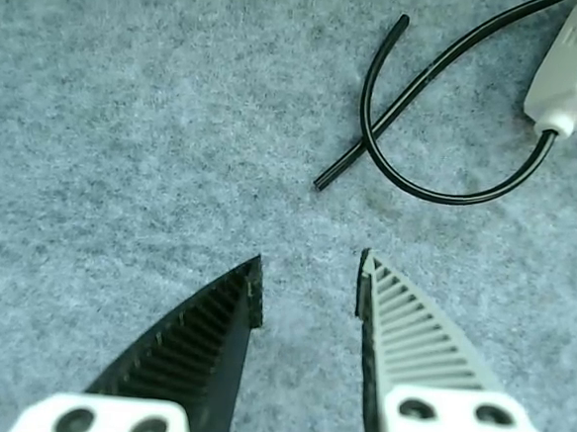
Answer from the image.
From the lens, pixel x=240, y=78 is about 151 mm away.
From the lens, pixel x=329, y=405 is about 148 mm away.
From the lens, pixel x=444, y=206 is about 157 mm away.
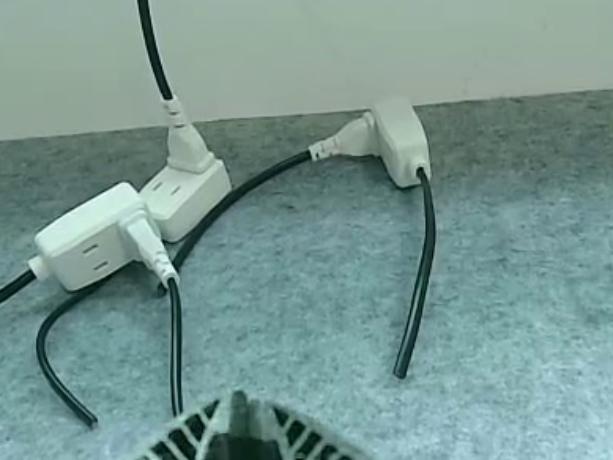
From the lens, the white angled plug seen at x=397, y=140 is about 354 mm away.
From the lens, the white outlet block seen at x=98, y=241 is about 309 mm away.
From the lens, pixel x=117, y=213 is about 310 mm away.
